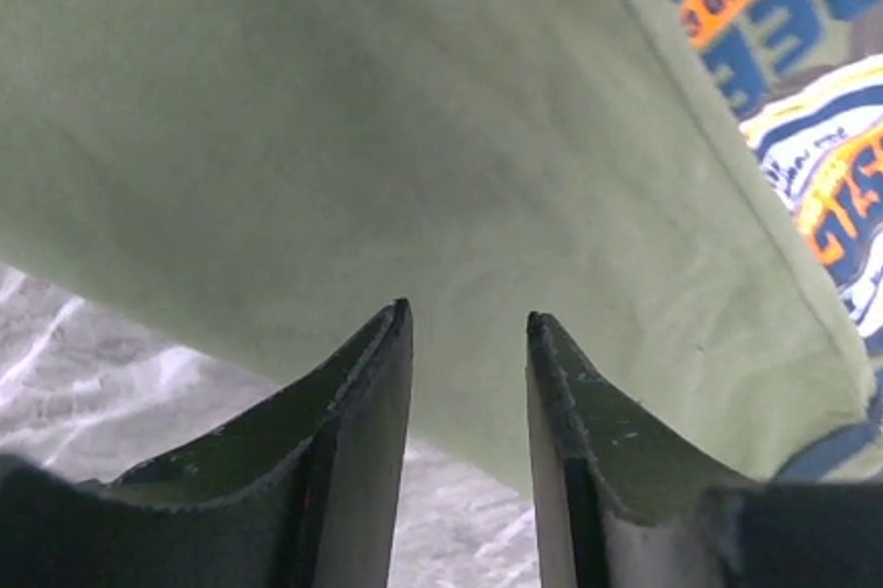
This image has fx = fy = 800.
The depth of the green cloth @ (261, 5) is 5.4 inches.
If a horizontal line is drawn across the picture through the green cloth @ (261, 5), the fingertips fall below it.
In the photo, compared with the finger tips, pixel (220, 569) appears lower.
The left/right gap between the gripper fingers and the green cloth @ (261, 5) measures 1.4 inches left.
